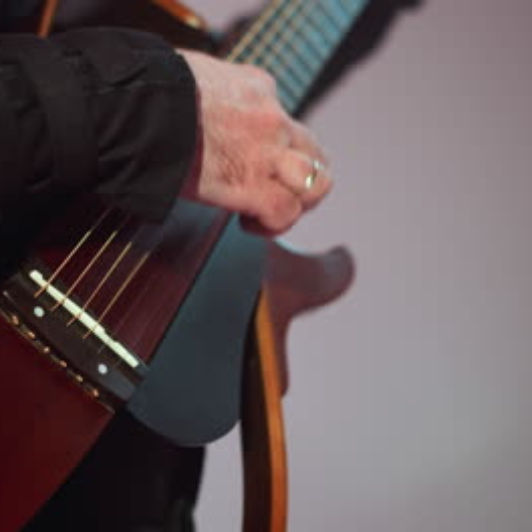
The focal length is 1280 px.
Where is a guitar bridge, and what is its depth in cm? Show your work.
Position in the image: (71, 337)
Endpoints: (7, 283), (134, 391)
Size in pixels = √((134 − 7)² + (391 − 283)²) = 167 px
Physical size ≈ 8.7 cm
Depth = focal length × physical size ÷ size in pixels = 1280 × 8.7 ÷ 167 = 66.7 cm
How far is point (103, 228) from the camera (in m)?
0.698
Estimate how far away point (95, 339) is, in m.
0.673
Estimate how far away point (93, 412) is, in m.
0.671
